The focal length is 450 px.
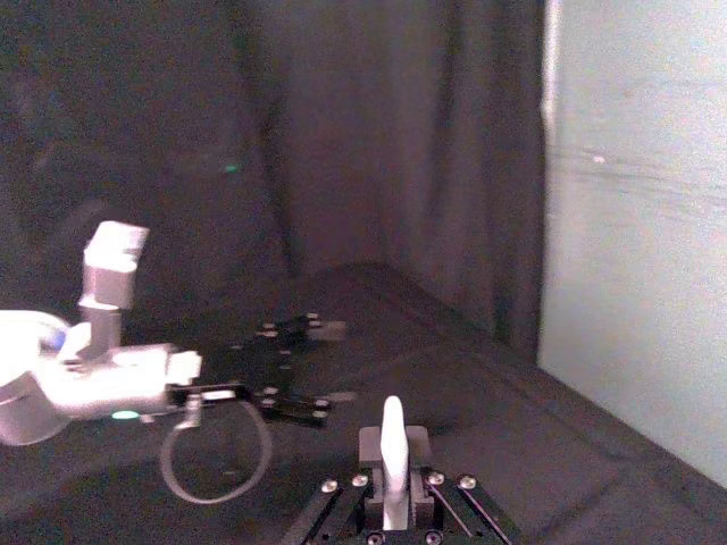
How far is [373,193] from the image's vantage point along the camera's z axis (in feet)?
2.761

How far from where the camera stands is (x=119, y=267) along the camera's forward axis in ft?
0.890

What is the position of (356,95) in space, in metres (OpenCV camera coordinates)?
(-0.011, -0.302, 0.760)

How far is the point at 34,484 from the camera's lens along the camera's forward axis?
0.442 metres

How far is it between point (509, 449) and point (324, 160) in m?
0.563

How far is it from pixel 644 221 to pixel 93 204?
0.863 m

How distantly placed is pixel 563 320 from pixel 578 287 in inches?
3.33

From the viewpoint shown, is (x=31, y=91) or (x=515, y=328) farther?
(x=515, y=328)

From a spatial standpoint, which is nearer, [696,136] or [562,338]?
[696,136]

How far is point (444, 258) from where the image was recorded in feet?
2.951

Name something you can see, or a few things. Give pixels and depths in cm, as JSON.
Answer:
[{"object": "handle", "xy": [394, 436], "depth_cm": 14.4}]

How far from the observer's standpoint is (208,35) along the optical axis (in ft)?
2.169

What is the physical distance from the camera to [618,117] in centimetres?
67.6

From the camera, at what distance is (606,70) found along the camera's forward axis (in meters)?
0.674

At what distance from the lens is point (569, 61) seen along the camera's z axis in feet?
2.376

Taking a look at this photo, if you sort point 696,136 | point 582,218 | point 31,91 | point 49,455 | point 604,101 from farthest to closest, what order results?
point 582,218 → point 604,101 → point 31,91 → point 696,136 → point 49,455

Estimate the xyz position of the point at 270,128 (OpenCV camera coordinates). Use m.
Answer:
(-0.155, -0.243, 0.751)

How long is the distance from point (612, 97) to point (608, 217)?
0.617ft
